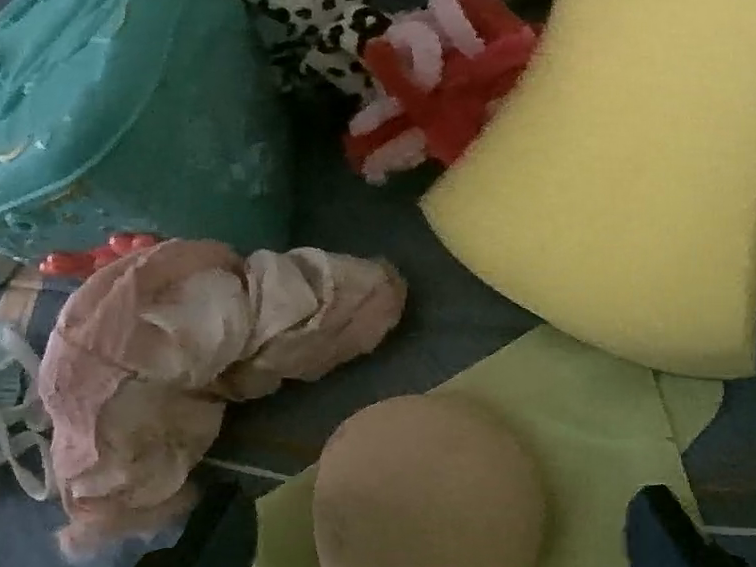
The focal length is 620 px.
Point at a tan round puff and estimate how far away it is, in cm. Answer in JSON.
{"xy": [431, 506], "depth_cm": 12.0}
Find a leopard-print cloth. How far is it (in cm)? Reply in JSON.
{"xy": [306, 6], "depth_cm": 14.5}
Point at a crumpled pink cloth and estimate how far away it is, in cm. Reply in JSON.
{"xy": [186, 361], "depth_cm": 11.8}
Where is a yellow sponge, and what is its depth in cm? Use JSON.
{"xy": [666, 131], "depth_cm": 10.6}
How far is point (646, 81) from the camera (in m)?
0.11
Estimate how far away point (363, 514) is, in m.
0.12
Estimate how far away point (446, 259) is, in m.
0.16
